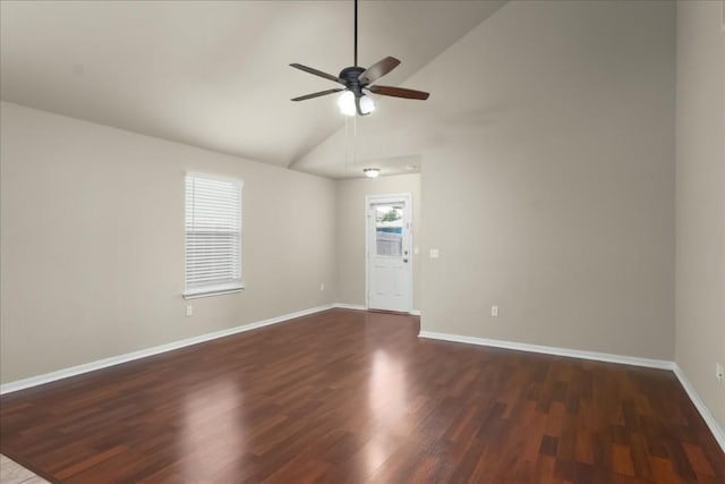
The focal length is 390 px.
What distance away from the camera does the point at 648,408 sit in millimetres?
3031

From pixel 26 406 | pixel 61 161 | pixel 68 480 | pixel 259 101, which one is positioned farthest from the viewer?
pixel 259 101

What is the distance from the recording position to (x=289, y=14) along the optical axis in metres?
3.69

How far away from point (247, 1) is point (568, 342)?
4720mm

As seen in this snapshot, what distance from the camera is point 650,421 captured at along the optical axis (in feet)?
9.25

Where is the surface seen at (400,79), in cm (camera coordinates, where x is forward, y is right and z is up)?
(536, 52, 221)

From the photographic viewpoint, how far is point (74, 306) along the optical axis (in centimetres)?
384

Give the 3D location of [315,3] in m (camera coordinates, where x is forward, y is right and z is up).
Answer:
(3.70, -0.44, 2.24)

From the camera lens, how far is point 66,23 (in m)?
2.93

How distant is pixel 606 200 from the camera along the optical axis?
4203mm

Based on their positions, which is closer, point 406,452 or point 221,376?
point 406,452

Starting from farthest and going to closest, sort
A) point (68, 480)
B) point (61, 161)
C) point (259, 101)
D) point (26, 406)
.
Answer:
point (259, 101) > point (61, 161) > point (26, 406) > point (68, 480)

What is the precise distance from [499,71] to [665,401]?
379 centimetres

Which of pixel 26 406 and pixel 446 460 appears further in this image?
pixel 26 406

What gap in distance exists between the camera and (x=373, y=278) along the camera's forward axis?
7.31m

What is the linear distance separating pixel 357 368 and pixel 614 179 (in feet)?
11.0

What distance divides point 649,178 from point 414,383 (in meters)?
3.17

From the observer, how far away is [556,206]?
445cm

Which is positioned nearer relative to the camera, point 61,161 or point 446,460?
point 446,460

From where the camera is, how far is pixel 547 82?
4504 mm

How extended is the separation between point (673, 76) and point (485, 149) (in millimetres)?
1912

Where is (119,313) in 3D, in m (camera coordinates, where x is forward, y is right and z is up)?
(4.21, -2.61, -0.77)

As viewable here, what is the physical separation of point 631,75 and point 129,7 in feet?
15.4
